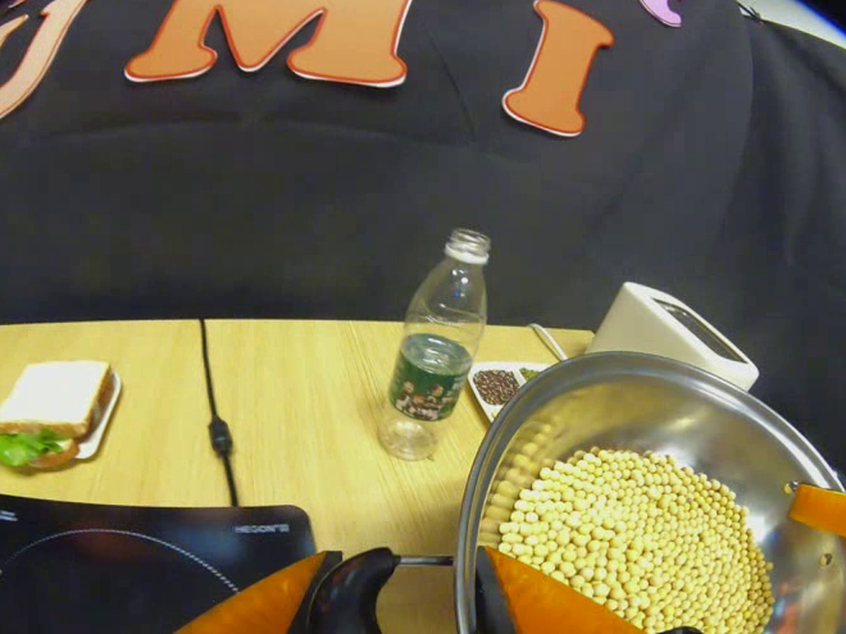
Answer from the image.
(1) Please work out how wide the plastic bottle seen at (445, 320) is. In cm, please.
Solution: It measures about 5.5 cm.
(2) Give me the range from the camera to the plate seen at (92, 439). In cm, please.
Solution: Its depth is about 28.2 cm.
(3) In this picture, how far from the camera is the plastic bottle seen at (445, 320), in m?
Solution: 0.281 m.
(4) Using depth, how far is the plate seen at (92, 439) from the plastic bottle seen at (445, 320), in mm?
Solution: Around 317 mm, point to point.
